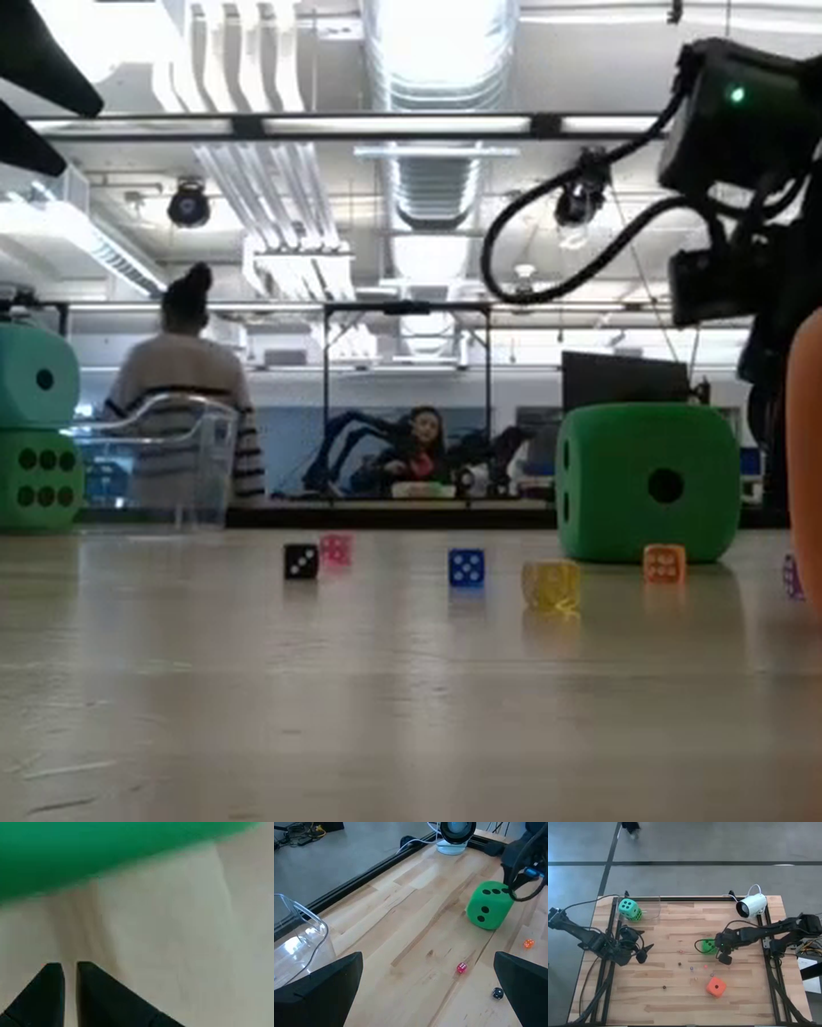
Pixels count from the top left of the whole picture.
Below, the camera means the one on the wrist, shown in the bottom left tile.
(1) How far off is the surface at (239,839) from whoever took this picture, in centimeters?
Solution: about 14.8 centimeters
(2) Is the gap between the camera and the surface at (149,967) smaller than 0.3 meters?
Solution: yes
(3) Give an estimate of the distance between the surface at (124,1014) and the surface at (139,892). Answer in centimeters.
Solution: about 7.0 centimeters
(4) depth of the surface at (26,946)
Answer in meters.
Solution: about 0.130 meters
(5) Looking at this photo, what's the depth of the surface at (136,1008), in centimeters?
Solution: about 8.0 centimeters
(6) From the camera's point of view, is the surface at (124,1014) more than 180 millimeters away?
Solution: no
